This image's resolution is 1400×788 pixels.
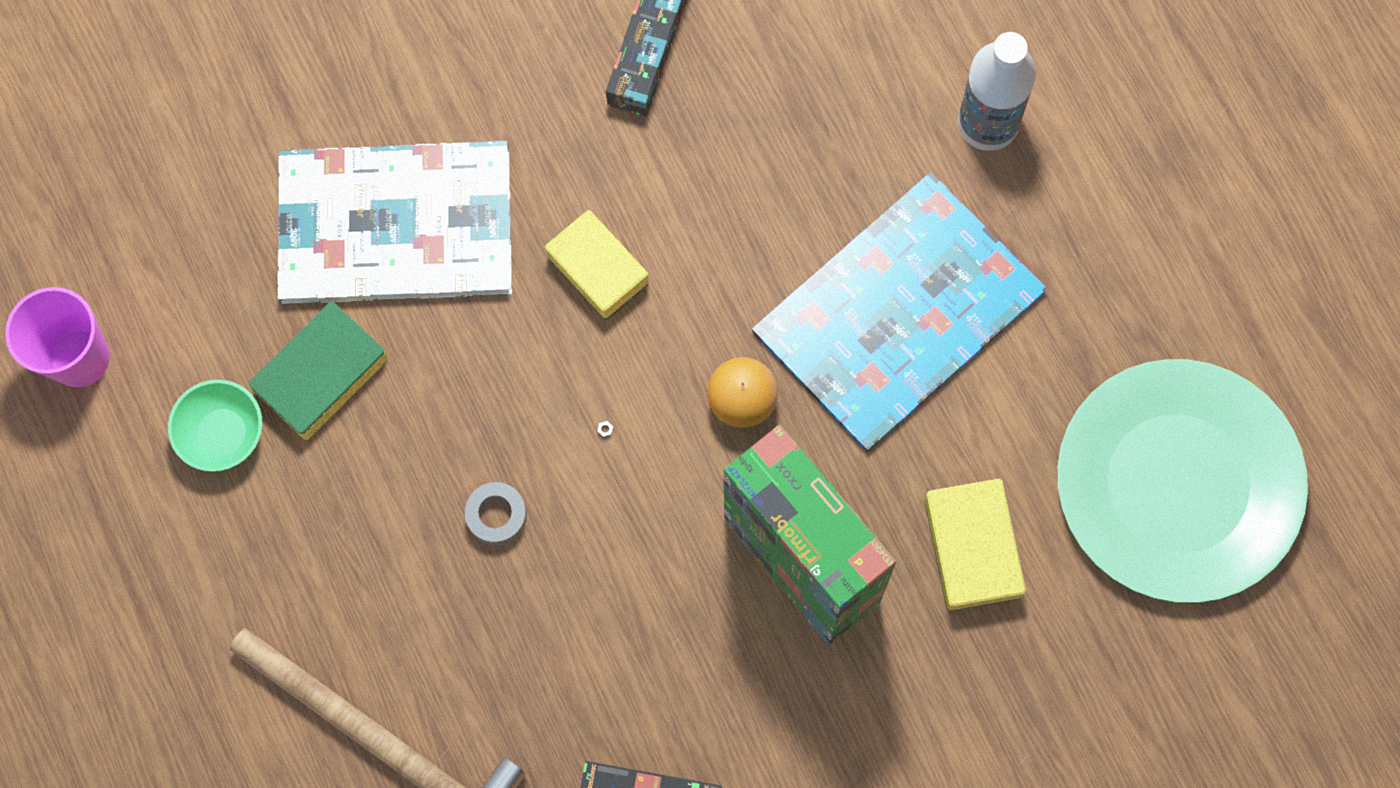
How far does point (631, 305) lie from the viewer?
2190 millimetres

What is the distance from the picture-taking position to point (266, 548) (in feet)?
7.000

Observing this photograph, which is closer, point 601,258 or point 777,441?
point 777,441

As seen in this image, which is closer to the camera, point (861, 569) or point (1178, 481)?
point (861, 569)

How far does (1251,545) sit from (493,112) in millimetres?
855

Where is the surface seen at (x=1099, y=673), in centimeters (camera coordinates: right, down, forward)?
(37.4, 26.2, 209.1)

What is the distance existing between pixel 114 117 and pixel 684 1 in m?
0.586

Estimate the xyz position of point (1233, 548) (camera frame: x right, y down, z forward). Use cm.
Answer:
(50.4, 14.6, 211.2)

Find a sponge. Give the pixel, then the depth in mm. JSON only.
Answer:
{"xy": [974, 545], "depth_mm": 2090}

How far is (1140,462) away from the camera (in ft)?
7.016

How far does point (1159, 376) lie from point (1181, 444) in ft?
0.225

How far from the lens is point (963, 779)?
206.8 centimetres

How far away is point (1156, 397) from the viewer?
2148mm

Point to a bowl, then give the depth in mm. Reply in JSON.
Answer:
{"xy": [215, 425], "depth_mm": 2161}

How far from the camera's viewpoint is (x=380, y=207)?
220.1cm

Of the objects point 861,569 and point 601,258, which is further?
point 601,258

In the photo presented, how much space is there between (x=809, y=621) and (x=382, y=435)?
44.9 cm

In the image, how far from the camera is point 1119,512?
2.126m

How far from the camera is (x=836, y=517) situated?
1909mm
